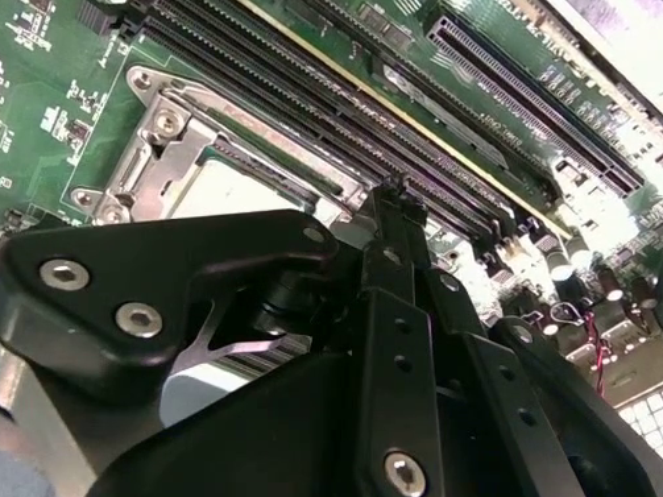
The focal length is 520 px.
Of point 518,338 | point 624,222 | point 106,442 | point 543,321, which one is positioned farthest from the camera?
point 543,321

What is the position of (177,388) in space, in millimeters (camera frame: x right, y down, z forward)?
(-72, 65, 246)

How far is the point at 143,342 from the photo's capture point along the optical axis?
2.74 inches

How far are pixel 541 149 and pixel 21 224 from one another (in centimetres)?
19.3

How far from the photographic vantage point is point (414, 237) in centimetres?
14.3

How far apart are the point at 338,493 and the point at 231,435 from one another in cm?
1.5

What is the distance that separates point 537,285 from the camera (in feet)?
0.69

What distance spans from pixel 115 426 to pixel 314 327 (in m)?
0.05

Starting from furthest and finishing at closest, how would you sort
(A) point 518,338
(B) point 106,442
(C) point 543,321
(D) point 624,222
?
1. (C) point 543,321
2. (D) point 624,222
3. (A) point 518,338
4. (B) point 106,442

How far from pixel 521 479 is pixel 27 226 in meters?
0.20

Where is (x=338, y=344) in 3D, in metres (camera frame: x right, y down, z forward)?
(0.001, 0.018, 0.099)

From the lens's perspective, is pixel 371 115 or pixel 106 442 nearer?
pixel 106 442

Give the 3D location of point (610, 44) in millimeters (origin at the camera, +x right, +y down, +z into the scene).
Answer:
(44, -32, 80)

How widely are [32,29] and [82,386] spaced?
0.422 feet

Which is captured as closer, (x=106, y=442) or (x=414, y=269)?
(x=106, y=442)

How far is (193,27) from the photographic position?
14.6cm

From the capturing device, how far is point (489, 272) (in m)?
0.18

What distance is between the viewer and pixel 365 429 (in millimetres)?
67

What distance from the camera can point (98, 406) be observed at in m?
0.07

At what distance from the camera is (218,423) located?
0.07 metres

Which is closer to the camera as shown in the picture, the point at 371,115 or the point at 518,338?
the point at 518,338

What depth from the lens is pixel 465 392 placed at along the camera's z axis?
0.09 m

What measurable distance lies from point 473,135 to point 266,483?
11.9 cm
